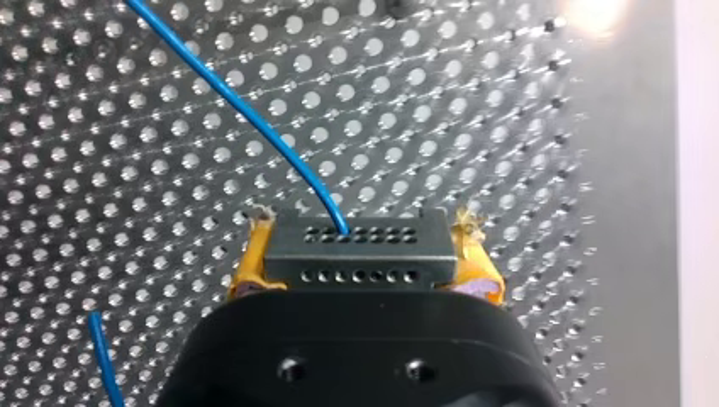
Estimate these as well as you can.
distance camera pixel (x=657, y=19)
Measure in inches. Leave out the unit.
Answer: 11.2
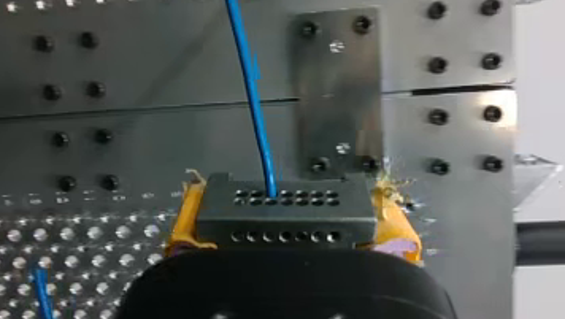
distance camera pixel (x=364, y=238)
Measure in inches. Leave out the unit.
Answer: 4.4
